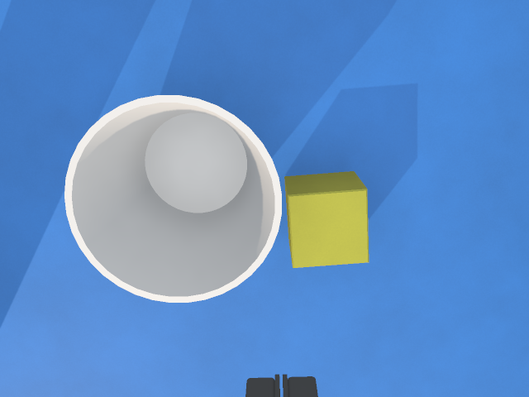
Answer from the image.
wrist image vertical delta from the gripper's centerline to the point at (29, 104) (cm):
4.9 up
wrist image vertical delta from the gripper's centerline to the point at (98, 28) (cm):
8.9 up
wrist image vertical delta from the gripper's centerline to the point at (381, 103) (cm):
5.0 up
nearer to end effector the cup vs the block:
block
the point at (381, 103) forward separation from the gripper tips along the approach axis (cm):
18.7
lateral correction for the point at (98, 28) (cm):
9.4 left
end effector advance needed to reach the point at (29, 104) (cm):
18.3
